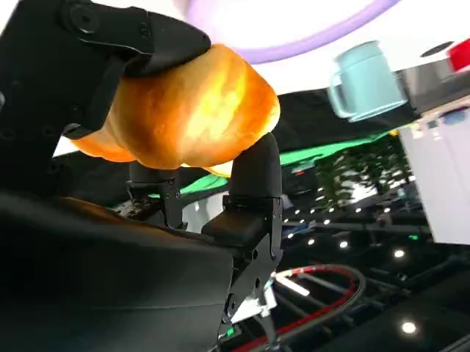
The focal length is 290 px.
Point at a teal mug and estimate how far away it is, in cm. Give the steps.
Position in the image: (371, 88)
Endpoints: (347, 51), (374, 115)
Size in pixels = sqrt((374 - 347)**2 + (115 - 51)**2) = 69 px
Real size ~ 9.9 cm
Depth = focal length * real size / size in pixels = 290 * 9.9 / 69 = 41.6 cm
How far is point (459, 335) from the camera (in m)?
3.010
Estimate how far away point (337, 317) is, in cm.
400.9
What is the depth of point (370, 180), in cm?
436.9
